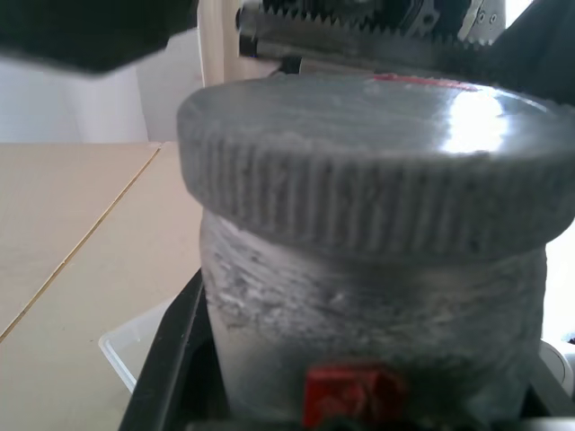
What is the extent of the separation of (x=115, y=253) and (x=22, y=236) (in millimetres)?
128

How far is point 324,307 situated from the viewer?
58 millimetres

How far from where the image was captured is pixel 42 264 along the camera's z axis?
0.361 m

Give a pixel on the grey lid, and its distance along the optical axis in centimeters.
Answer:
(377, 162), 4.8 centimeters

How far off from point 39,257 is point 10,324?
100 mm

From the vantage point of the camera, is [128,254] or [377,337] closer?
[377,337]

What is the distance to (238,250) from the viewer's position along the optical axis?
2.43 inches

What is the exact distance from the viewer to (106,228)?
1.381 feet

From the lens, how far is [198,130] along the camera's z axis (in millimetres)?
58

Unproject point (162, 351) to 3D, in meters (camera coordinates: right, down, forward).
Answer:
(-0.023, 0.025, 0.064)

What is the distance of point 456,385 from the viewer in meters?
0.059

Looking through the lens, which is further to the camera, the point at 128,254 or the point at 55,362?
the point at 128,254

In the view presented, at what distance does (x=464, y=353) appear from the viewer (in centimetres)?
5.8

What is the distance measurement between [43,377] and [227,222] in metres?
0.271

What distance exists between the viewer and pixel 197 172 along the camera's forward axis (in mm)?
61

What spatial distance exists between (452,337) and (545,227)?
23 mm

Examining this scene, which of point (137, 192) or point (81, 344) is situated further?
point (137, 192)

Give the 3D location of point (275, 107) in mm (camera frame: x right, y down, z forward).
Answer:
(-2, -21, 66)
